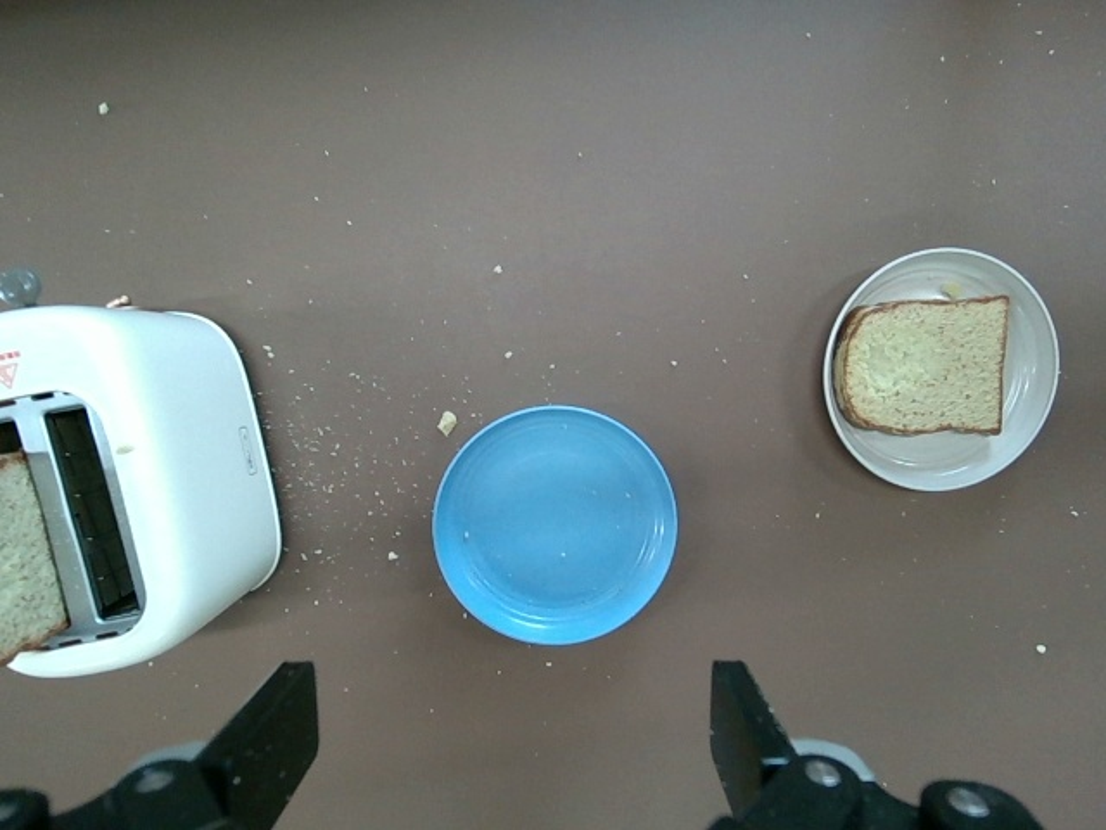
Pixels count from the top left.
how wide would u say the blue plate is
19.6 cm.

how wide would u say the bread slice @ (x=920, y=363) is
14.0 cm.

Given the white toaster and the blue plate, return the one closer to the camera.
The white toaster.

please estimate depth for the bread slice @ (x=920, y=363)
54.1 cm.

